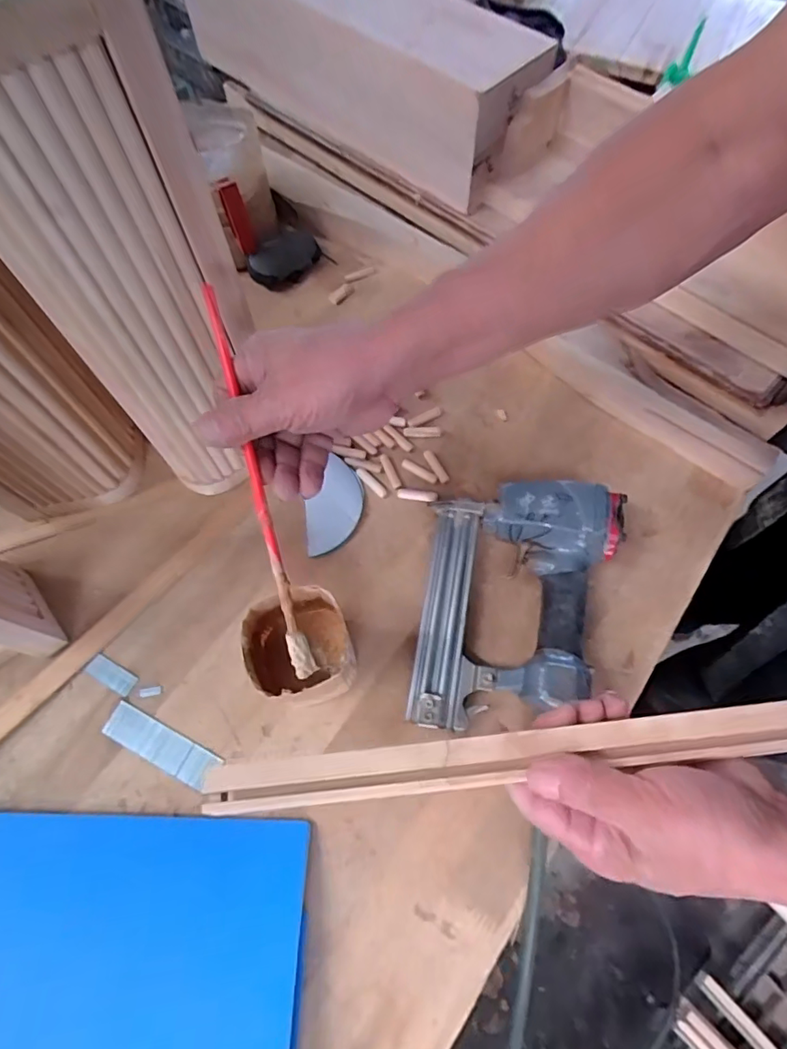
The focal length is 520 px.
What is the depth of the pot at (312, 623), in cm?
42.9
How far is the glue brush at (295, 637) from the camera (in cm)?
33.3
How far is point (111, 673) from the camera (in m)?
0.47
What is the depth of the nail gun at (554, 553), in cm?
45.2
